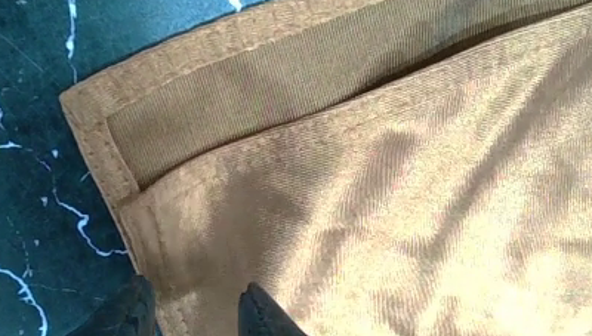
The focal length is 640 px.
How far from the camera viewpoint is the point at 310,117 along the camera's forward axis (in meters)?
0.147

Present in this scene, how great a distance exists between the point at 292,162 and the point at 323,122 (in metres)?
0.011

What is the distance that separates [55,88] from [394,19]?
0.241ft

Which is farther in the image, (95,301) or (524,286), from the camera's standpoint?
(524,286)

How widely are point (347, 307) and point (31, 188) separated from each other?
0.089m

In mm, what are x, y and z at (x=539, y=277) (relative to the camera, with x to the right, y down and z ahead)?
(71, 33, 199)

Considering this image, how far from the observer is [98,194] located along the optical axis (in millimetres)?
138

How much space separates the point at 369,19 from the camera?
143mm

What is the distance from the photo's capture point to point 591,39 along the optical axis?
6.52 inches

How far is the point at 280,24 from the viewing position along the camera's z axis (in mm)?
136

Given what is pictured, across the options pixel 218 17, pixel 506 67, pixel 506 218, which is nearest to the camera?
pixel 218 17

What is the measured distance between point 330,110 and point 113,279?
0.065 meters

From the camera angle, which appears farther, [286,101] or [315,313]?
[315,313]

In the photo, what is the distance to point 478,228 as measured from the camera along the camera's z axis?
180 millimetres

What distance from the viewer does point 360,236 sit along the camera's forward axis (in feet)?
0.543

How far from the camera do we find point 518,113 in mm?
167

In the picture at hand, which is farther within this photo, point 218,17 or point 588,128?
point 588,128

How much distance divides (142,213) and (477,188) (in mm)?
87

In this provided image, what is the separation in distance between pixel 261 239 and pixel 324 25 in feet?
0.170

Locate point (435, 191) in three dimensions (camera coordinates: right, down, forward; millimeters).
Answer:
(34, 6, 168)

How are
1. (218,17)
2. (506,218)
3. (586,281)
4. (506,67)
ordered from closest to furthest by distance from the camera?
1. (218,17)
2. (506,67)
3. (506,218)
4. (586,281)

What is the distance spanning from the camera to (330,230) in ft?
0.528

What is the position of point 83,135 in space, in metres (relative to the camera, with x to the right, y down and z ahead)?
(-0.044, -0.007, 0.130)
